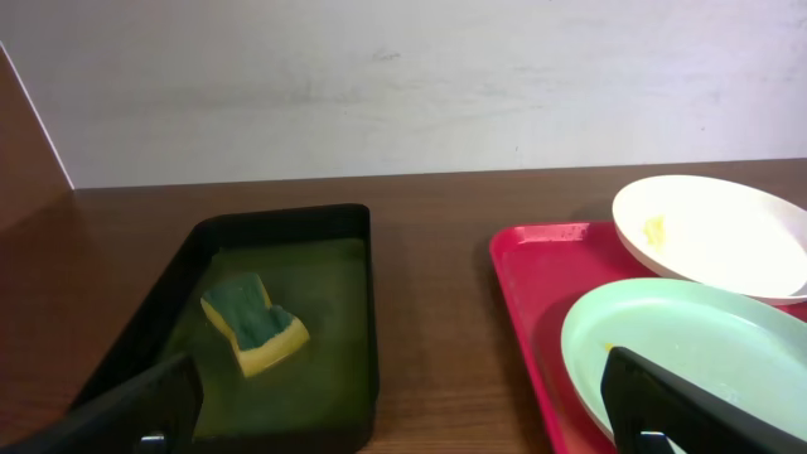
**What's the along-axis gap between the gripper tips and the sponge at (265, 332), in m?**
Approx. 0.173 meters.

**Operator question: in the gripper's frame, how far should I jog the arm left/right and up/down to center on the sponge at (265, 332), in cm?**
You'd move 10.5 centimeters to the left and 13.6 centimeters down.

